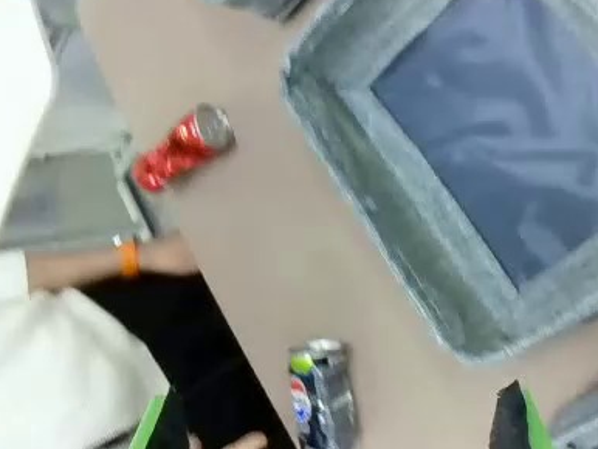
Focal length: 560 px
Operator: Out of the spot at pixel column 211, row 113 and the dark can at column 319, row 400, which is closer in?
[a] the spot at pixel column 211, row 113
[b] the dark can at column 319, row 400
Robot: b
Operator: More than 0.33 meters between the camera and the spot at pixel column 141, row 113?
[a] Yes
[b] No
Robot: a
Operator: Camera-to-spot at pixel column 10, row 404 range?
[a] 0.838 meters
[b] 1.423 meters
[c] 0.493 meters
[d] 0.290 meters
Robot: c
